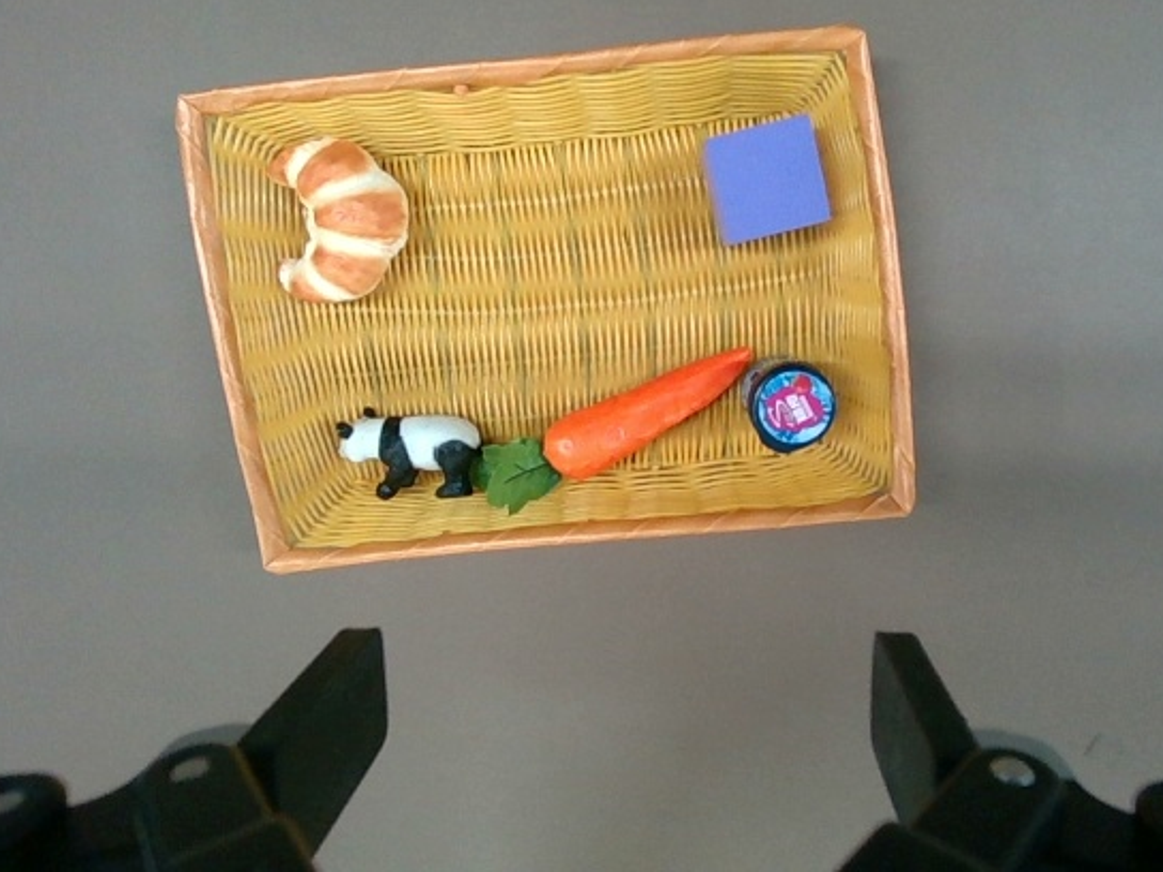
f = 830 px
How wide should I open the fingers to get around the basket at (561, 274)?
About 27.8 centimetres
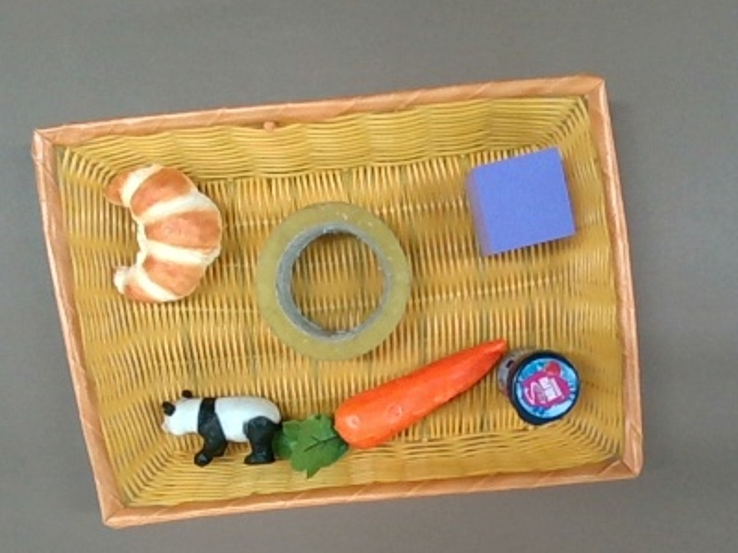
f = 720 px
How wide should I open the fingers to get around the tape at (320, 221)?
About 11.0 centimetres
